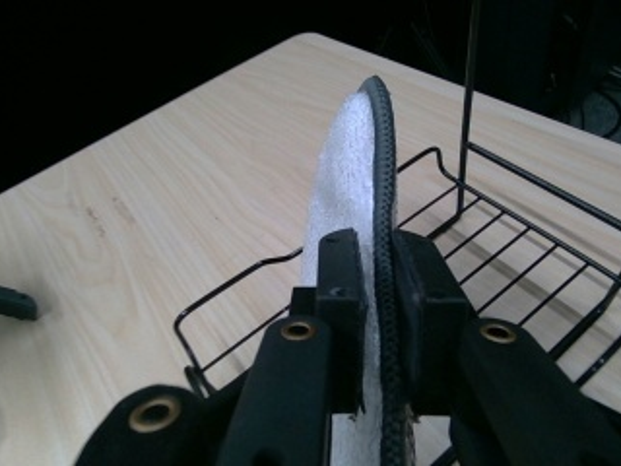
Question: Please tell me the depth of the spot at pixel x=169, y=140 as seen from the camera.
Options: 0.442m | 0.261m
Answer: 0.442m

Question: Distance of the spot at pixel x=509, y=35 relative to the spot at pixel x=402, y=185?
Options: 1.065m | 1.986m
Answer: 1.065m

Question: Depth reading at the spot at pixel x=534, y=136?
Options: 0.323m | 0.223m
Answer: 0.323m

Question: How far into the scene is the spot at pixel x=612, y=298, counting from the camera?
Options: 0.211m | 0.113m
Answer: 0.211m

